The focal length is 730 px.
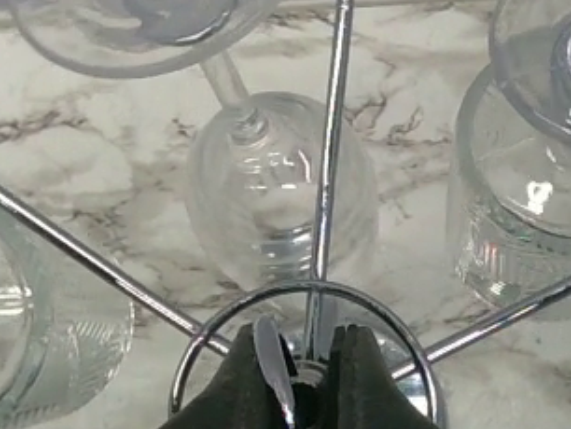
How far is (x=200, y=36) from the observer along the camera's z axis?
16.9 centimetres

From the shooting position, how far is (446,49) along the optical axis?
1.727ft

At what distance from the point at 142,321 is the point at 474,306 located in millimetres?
218

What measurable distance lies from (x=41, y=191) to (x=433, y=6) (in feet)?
1.01

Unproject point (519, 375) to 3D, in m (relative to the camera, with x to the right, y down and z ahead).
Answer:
(0.152, 0.105, 0.459)

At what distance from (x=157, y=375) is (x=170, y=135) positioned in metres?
0.17

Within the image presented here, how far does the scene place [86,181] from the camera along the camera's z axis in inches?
20.33

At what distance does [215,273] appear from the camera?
1.611 feet

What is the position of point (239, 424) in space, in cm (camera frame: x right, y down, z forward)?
(-0.6, 2.7, 9.4)

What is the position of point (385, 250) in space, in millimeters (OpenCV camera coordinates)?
(67, 25, 488)

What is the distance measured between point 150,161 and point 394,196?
0.17 metres

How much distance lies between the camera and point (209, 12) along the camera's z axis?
0.17 meters

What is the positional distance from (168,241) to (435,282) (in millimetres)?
181

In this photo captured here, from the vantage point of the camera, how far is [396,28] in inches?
21.01

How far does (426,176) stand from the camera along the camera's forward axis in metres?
0.50

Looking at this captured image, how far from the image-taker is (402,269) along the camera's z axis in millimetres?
484

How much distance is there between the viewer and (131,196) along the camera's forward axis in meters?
0.51
